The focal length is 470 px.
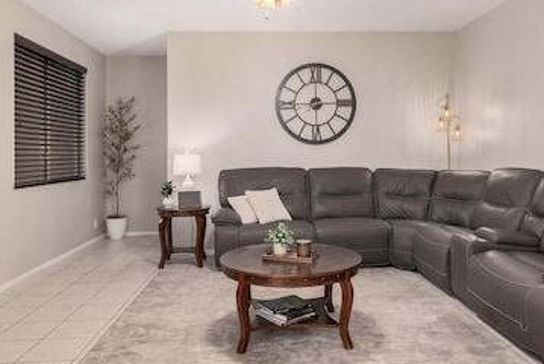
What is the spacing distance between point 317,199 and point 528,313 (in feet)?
9.28

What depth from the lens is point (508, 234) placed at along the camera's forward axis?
3.38 m

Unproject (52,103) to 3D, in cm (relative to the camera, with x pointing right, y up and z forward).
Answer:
(-239, 86, 509)

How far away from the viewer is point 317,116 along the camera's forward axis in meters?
5.68

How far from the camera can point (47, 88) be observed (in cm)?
496

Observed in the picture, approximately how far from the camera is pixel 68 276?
4.57 meters

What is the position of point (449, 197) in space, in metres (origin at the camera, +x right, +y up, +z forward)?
(1.86, -0.15, 4.87)

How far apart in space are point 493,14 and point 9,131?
4823 mm

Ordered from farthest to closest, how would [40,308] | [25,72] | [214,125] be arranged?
[214,125]
[25,72]
[40,308]

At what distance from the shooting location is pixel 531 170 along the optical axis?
12.6 feet

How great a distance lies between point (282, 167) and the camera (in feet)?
18.1

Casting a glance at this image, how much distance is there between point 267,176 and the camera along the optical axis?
17.3ft

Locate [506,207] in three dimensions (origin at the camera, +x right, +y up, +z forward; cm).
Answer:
(199, -20, 393)

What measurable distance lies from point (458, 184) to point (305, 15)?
2.39 meters

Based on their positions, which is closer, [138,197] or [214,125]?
[214,125]

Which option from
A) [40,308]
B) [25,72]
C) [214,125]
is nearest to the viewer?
[40,308]

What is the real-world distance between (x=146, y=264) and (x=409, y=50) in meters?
3.96

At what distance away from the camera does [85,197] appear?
5972 mm

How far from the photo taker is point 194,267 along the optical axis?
4.94 metres

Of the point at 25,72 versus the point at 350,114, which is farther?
the point at 350,114

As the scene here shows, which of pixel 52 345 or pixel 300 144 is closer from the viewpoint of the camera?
pixel 52 345

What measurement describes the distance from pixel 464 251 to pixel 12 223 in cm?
383

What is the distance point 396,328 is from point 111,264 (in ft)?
10.4
